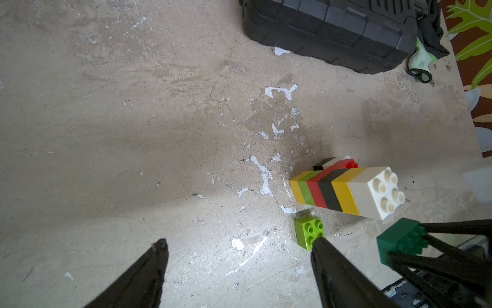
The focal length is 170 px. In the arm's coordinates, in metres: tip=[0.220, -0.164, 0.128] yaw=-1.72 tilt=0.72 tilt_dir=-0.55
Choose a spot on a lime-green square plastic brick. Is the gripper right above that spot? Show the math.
Lime-green square plastic brick: pixel (310, 230)
Spot straight below the gripper: (212, 214)
Error right in the picture ≈ 0.126 m
Error up in the picture ≈ -0.023 m
Picture right, in the arm's axes = (cos(yaw), sin(yaw)) = (cos(-1.72), sin(-1.72)) = (-0.149, -0.989)
Picture up, in the arm's axes = (-sin(yaw), cos(yaw)) = (0.989, -0.149)
Move = error right × picture right + error up × picture up = 0.126 × (-0.149, -0.989) + (-0.023) × (0.989, -0.149) = (-0.042, -0.121) m
Target = tip + move = (0.220, -0.164) + (-0.042, -0.121) = (0.178, -0.285) m
Distance to move = √((-0.042)² + (-0.121)²) = 0.128 m
Lined up (within 0.02 m)? 0.128 ≥ 0.02, so no
